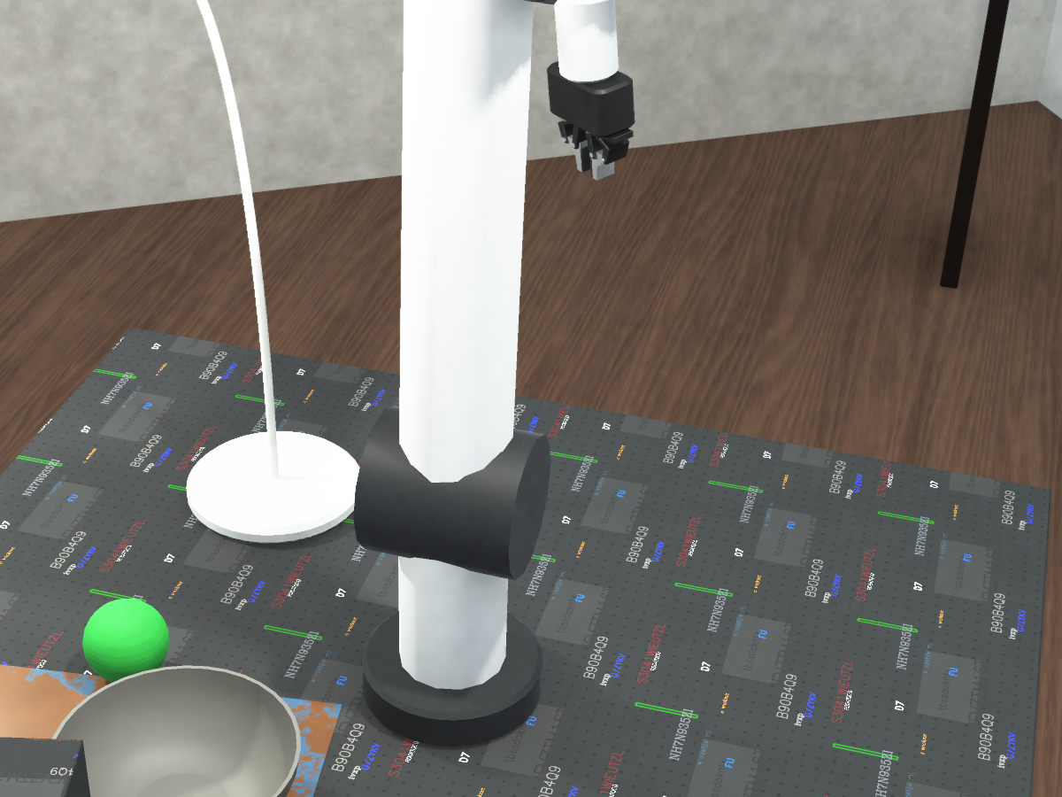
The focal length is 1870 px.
How far do you reckon the ball at pixel (125,639) is from the point at (228,785)?
1) 14cm 2) 7cm 3) 5cm 4) 10cm
-> 1)
Depth-wise, how much farther is the point at (611,274) than the point at (485,624)?
1) 235cm 2) 869cm 3) 122cm 4) 452cm
-> 1)
Is the point at (228,785) or is the point at (519,344) the farther one from the camera?
1) the point at (519,344) 2) the point at (228,785)
-> 1)
Which is nearest the camera out of the ball at pixel (125,639) and the point at (261,486)?
1) the ball at pixel (125,639) 2) the point at (261,486)
-> 1)
For my depth test, please say which of the point at (723,737) and the point at (538,381) is the farther object.
1) the point at (723,737) 2) the point at (538,381)
-> 2)
How far is the point at (611,274) to the point at (723,737)?
1) 385cm 2) 236cm 3) 145cm
-> 2)
